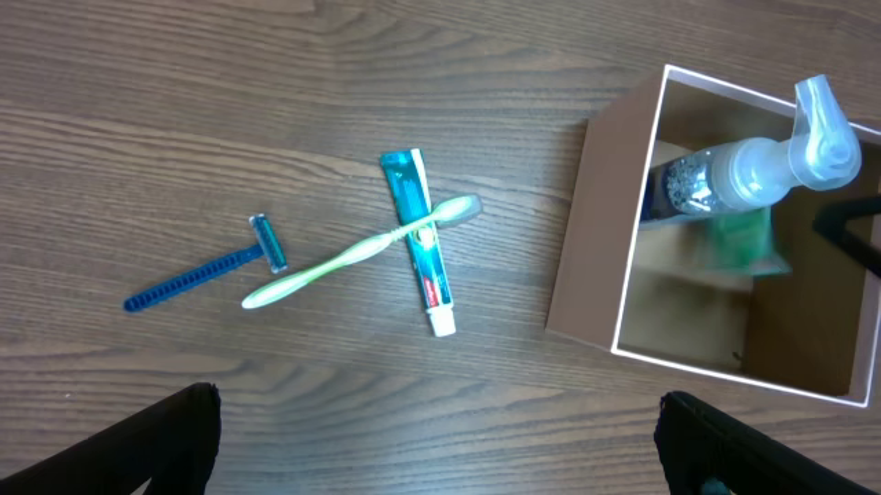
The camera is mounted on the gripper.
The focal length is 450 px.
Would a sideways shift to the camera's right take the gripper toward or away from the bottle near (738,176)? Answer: toward
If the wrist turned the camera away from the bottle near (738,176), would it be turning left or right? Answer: left
